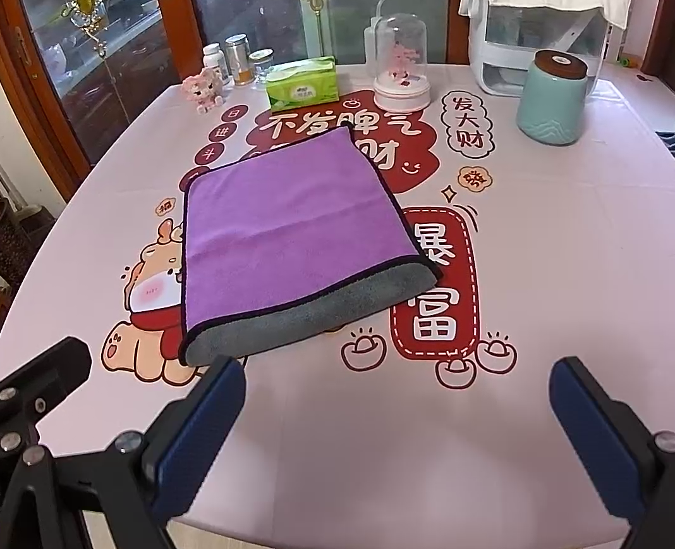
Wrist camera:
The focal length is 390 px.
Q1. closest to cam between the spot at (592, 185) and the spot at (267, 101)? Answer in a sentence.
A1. That would be the spot at (592, 185).

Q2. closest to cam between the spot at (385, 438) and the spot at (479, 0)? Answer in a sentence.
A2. That would be the spot at (385, 438).

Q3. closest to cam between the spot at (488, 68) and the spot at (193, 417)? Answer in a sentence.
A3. That would be the spot at (193, 417).

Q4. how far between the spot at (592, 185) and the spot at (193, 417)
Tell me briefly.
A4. Around 58.4cm.

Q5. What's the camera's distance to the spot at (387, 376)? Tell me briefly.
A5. Close to 36.4cm.

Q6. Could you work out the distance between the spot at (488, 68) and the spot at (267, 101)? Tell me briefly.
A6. About 44.3cm apart.

